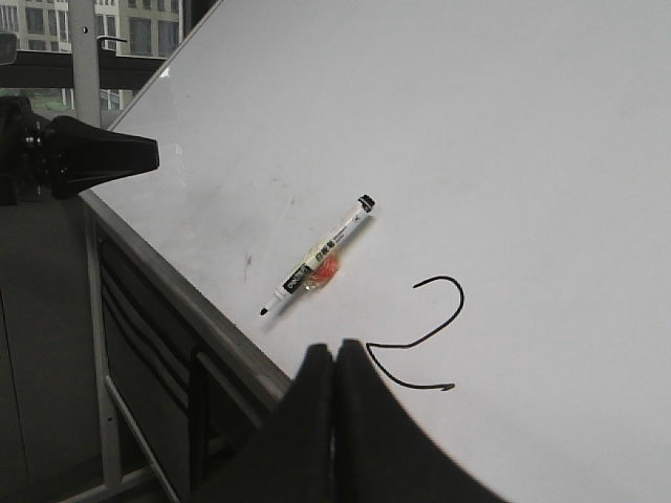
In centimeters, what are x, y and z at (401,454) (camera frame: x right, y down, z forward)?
(0.8, 2.9, 7.1)

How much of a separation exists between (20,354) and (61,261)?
0.219 meters

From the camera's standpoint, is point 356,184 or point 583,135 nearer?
point 583,135

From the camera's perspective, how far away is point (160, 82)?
879mm

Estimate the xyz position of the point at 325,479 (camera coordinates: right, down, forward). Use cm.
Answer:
(-0.2, 3.0, 6.6)

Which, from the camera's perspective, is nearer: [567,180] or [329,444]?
[329,444]

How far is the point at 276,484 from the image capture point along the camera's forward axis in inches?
2.50

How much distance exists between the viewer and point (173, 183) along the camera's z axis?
678 millimetres

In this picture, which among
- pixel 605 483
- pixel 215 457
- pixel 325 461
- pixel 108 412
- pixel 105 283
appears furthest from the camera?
pixel 108 412

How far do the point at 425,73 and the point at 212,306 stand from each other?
313 mm

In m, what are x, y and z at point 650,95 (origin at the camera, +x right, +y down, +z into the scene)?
(0.216, -0.101, 0.360)

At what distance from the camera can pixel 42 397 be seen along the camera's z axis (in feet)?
3.651

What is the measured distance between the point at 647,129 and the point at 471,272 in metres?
0.151

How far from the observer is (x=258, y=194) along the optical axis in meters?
0.562

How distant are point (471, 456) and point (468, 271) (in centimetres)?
12.4

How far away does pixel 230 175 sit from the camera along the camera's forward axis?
2.013 ft

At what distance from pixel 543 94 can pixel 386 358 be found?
9.59 inches

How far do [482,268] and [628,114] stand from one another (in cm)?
14.7

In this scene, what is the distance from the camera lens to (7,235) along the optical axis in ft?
3.124

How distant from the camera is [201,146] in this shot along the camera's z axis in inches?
26.98

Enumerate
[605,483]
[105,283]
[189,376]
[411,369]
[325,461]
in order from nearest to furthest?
1. [325,461]
2. [605,483]
3. [411,369]
4. [189,376]
5. [105,283]

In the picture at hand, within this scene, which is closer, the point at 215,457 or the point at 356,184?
the point at 356,184

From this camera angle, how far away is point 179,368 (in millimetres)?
691
